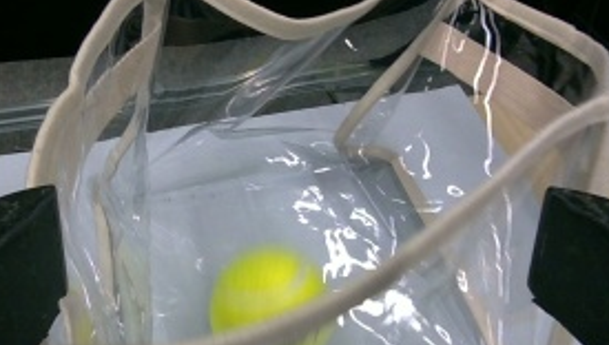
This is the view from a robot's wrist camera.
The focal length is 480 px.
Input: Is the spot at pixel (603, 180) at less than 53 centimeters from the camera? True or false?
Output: True
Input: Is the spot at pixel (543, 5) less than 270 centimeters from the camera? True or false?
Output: True
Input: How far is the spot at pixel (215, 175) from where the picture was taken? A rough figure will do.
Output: 38 centimeters
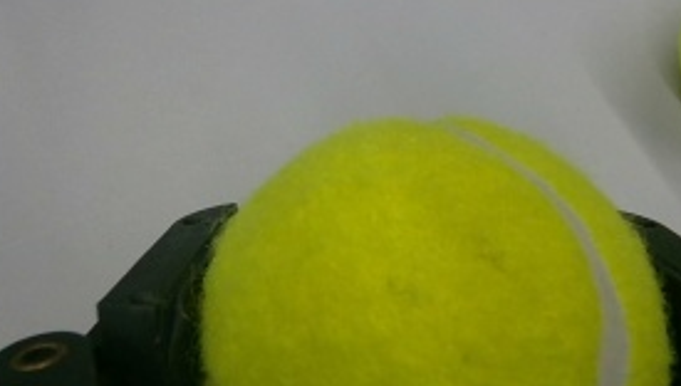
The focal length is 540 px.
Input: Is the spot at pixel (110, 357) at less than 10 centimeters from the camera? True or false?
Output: True
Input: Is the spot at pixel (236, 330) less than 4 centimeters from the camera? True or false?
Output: False
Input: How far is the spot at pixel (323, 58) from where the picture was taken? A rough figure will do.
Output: 21 centimeters
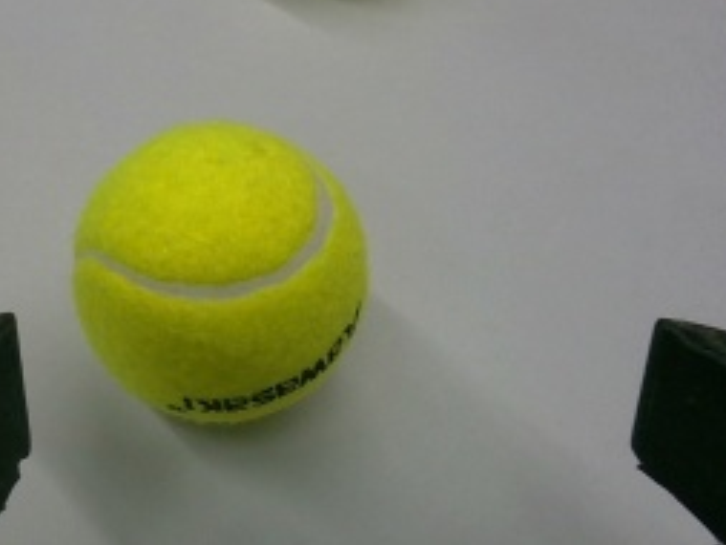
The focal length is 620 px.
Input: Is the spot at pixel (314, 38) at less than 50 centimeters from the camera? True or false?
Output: True
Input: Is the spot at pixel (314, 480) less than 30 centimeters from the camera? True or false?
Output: True
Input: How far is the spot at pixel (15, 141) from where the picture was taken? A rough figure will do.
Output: 20 centimeters
